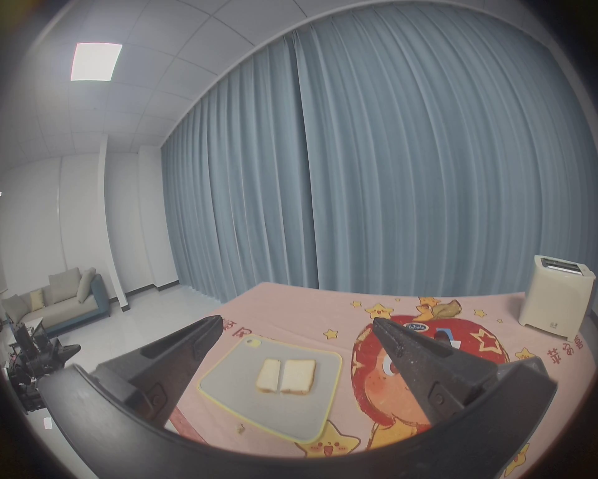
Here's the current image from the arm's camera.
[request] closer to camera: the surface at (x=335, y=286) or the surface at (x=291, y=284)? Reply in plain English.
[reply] It's the surface at (x=335, y=286).
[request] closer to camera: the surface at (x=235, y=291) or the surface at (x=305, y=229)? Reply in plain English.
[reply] It's the surface at (x=305, y=229).
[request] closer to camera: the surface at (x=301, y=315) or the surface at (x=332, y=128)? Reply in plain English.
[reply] It's the surface at (x=301, y=315).
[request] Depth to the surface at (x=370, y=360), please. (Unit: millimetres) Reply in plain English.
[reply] Depth: 267 mm.
